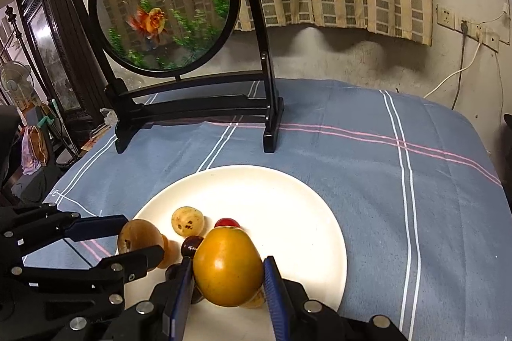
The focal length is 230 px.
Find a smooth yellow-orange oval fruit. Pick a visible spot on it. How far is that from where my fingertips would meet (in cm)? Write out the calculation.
Where the fingertips would meet: at (231, 268), depth ≈ 12.9 cm
Smooth yellow-orange oval fruit: at (227, 267), depth ≈ 10.2 cm
Ahead = object depth - fingertip depth = 10.2 - 12.9 = -2.7 cm
Right of the fingertips ≈ -0.2 cm
Down from the fingertips ≈ -0.8 cm
Distance = √(ahead² + right² + down²) = √((-2.7)² + (-0.2)² + (-0.8)²) = 2.8 cm
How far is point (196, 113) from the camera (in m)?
0.432
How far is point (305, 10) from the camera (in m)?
0.616
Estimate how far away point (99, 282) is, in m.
0.106
